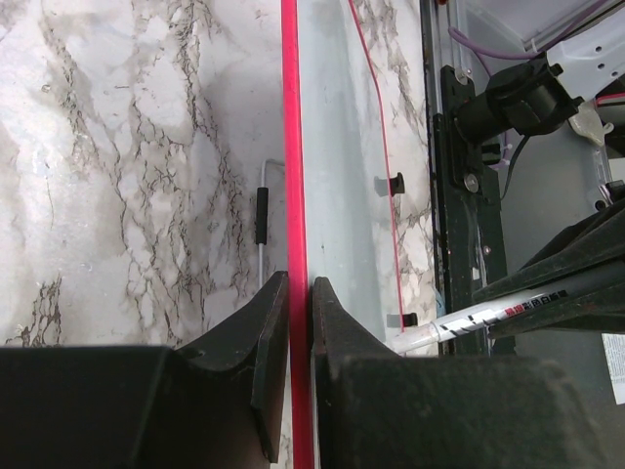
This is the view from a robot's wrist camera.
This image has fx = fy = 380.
front-most of pixel (52, 264), pixel (510, 186) = Pixel (52, 264).
pixel (347, 155) depth (from camera) = 231mm.
pixel (214, 317) camera distance = 306mm.
pixel (108, 417) z distance from camera = 30mm.
pixel (396, 74) distance from lens = 518mm.
pixel (308, 84) depth = 168mm.
pixel (52, 264) distance from pixel (108, 417) = 276mm.
